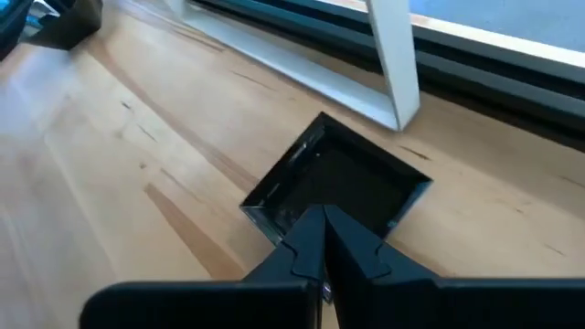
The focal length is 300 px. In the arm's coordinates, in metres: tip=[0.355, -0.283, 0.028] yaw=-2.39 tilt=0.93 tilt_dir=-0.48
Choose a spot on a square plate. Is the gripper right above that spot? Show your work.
Square plate: at (340, 186)
Where the gripper would land: (351, 236)
Offset right in the picture: about -0.002 m
Offset up in the picture: about 0.024 m
Picture right, in the arm's axes = (cos(yaw), sin(yaw)) = (cos(-2.39), sin(-2.39)) = (-0.731, -0.683)
Picture up, in the arm's axes = (-sin(yaw), cos(yaw)) = (0.683, -0.731)
Move = offset right * picture right + offset up * picture up = -0.002 * (-0.731, -0.683) + 0.024 * (0.683, -0.731) = (0.018, -0.016) m
New position = tip + move = (0.355, -0.283) + (0.018, -0.016) = (0.373, -0.299) m
Length of the move = sqrt(0.018^2 + (-0.016)^2) = 0.024 m
Lined up (within 0.02 m)? 0.024 >= 0.02, so no
